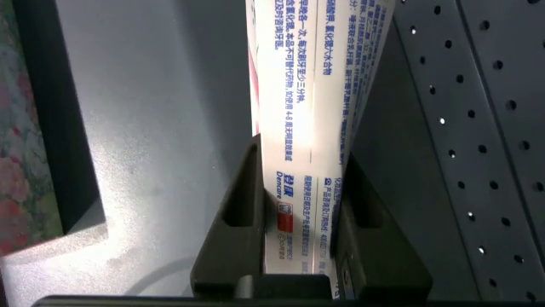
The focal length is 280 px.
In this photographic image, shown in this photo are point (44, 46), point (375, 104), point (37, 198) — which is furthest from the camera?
point (375, 104)

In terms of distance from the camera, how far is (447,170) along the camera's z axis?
7.94 inches

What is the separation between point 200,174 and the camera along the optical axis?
0.174 m

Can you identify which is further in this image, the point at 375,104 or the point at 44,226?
the point at 375,104

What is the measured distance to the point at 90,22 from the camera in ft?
0.545

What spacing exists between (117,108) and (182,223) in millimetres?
79

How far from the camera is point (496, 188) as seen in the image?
0.579ft

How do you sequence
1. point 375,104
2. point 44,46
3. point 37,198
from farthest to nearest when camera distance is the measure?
1. point 375,104
2. point 44,46
3. point 37,198

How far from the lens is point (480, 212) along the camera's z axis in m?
0.189

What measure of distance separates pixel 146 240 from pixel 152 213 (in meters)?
0.016

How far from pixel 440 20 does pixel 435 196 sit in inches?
4.81

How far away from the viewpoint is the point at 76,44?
0.163 meters

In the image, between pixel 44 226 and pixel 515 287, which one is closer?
pixel 44 226

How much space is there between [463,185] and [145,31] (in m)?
0.240

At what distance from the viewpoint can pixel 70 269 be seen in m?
0.152

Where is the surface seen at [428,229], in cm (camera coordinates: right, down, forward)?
(11.6, 5.7, 20.6)

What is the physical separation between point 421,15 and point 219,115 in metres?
0.155

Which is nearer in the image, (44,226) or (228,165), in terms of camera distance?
(44,226)

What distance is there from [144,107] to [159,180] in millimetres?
45

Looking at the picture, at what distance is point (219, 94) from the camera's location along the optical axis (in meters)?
0.181

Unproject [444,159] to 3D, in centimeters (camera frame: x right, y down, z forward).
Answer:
(12.5, 0.5, 20.2)

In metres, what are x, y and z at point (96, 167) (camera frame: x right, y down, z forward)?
(-0.102, 0.008, 0.160)

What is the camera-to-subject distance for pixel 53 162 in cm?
15.4
